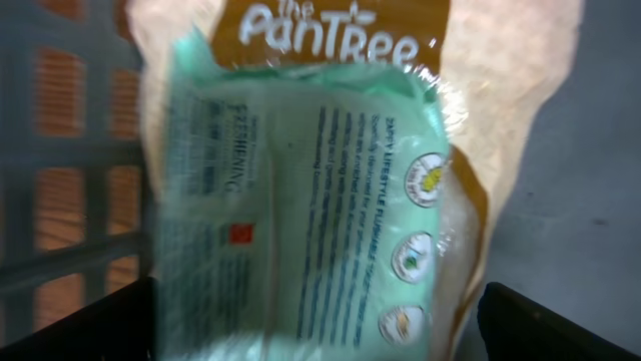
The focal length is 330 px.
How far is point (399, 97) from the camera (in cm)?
7.4
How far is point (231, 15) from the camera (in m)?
0.101
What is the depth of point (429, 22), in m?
0.098
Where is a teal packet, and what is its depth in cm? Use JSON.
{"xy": [307, 148], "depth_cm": 7.4}
